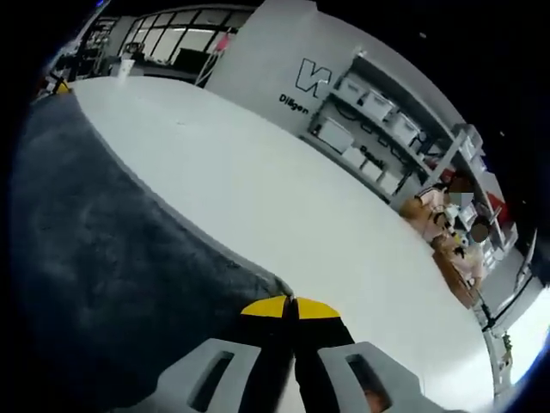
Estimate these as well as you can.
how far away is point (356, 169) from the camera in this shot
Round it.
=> Approx. 1.88 metres
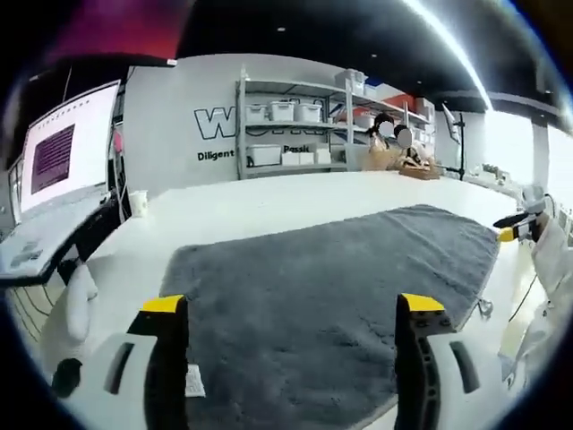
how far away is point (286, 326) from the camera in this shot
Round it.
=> Approx. 0.16 metres
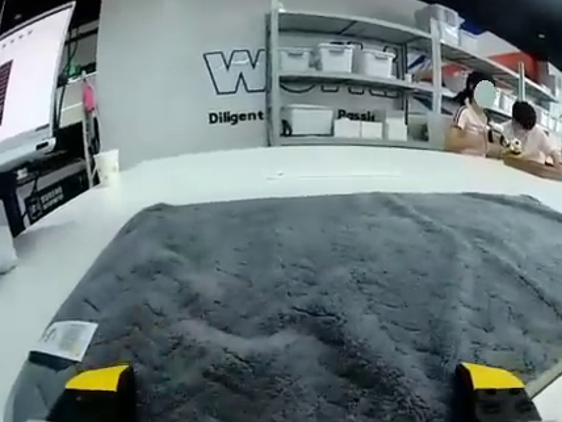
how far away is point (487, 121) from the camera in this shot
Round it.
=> Approx. 1.35 metres
